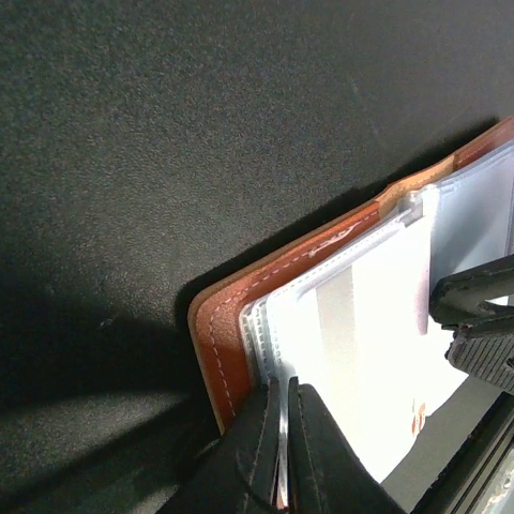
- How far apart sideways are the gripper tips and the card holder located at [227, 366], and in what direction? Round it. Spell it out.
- Left: one centimetre.
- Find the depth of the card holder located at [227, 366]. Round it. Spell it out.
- Nine centimetres.
